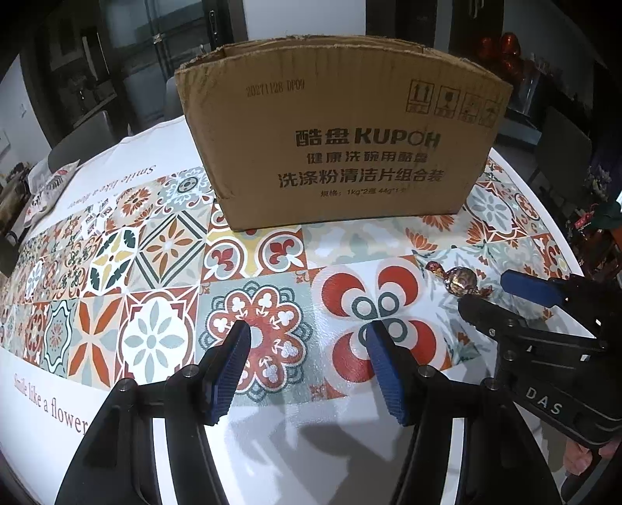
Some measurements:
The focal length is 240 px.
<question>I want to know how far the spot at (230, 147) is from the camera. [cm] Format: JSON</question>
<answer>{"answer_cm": 13.4}</answer>
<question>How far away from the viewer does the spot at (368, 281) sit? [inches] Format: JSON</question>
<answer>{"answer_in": 7.0}</answer>
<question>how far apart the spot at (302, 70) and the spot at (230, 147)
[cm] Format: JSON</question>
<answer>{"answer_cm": 6.6}</answer>
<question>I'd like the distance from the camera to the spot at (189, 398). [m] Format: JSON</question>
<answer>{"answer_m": 0.063}</answer>
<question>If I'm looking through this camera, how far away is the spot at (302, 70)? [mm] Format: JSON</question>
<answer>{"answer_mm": 96}</answer>
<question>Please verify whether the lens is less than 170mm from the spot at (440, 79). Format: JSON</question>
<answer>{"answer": true}</answer>
